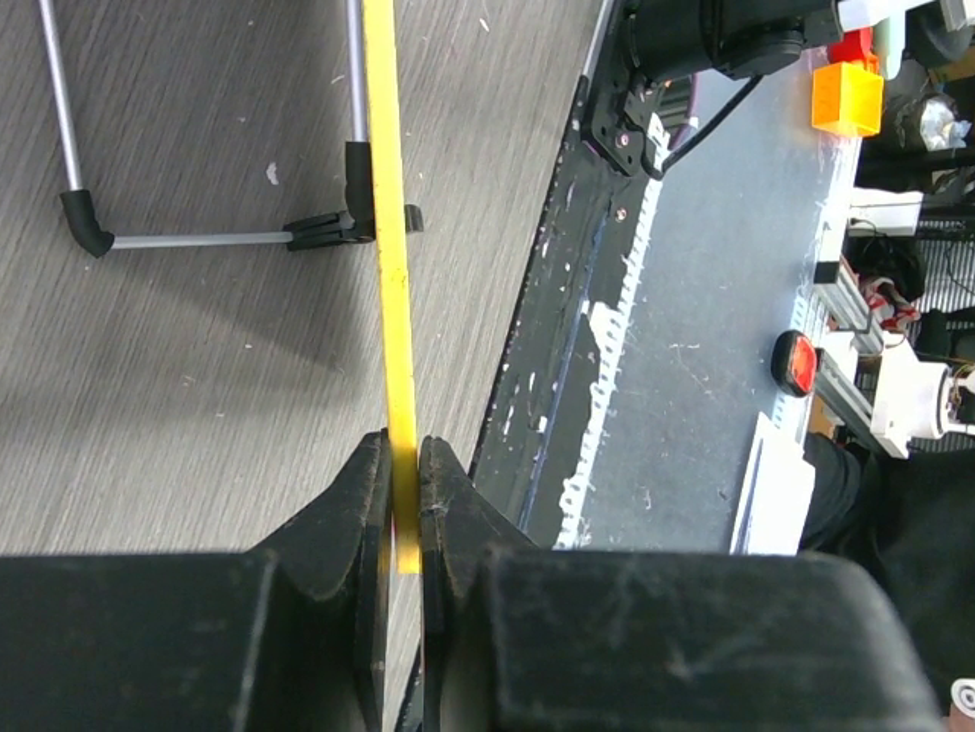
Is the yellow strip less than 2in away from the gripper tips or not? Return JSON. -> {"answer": true}
